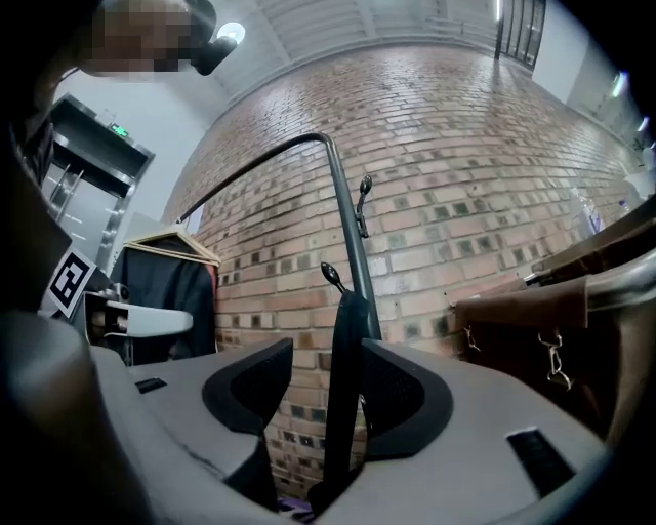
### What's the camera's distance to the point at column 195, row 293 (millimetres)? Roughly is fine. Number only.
514

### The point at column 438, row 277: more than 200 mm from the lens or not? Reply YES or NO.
YES

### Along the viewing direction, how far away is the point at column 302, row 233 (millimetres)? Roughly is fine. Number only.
537

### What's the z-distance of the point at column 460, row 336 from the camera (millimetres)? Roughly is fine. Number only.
302

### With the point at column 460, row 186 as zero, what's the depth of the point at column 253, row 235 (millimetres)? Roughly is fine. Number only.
227

